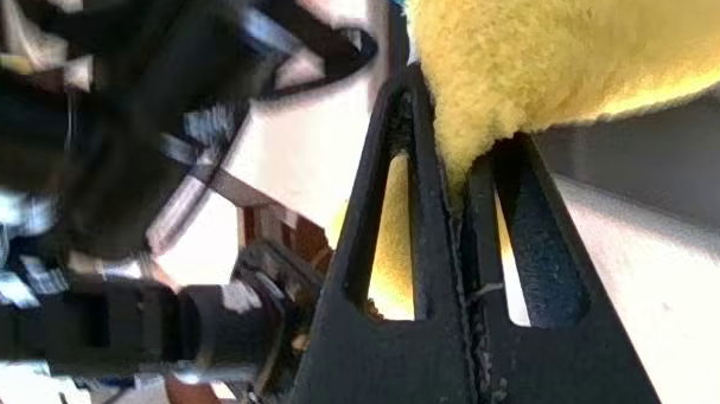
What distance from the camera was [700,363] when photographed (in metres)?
0.374

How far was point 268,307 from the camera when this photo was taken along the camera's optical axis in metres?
0.719

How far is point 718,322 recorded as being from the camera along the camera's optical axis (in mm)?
360

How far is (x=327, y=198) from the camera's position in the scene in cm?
61.5

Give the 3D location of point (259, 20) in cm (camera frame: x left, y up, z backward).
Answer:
(3.8, 6.8, -28.0)

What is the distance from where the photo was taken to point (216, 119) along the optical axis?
305mm

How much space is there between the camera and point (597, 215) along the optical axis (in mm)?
403

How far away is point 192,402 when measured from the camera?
1.280 m

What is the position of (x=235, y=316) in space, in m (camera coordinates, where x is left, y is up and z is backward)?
(0.111, -0.101, -0.695)

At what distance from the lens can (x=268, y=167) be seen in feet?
2.248

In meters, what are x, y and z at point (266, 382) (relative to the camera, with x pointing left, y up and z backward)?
(0.085, -0.162, -0.715)

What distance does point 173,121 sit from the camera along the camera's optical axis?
0.301 m
